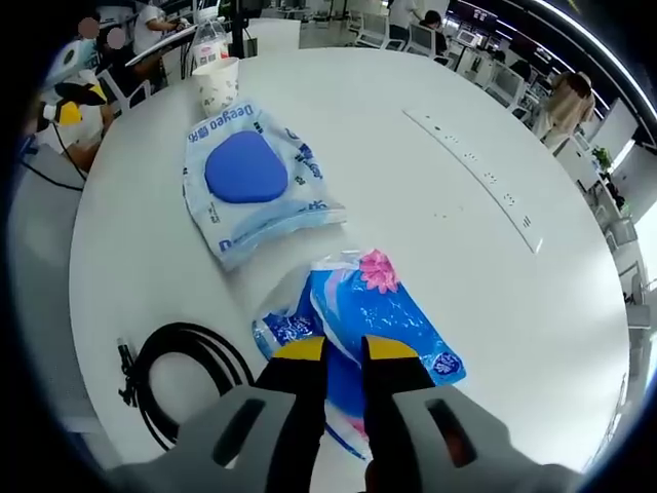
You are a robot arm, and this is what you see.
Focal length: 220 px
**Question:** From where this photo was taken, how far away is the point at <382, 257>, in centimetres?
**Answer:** 15.2 cm

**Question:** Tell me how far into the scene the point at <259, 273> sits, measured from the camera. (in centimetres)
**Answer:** 15.1 cm

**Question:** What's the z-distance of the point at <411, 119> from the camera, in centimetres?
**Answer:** 28.2 cm

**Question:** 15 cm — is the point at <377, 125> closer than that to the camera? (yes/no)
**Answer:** no

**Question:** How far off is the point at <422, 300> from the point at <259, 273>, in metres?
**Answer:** 0.125 m

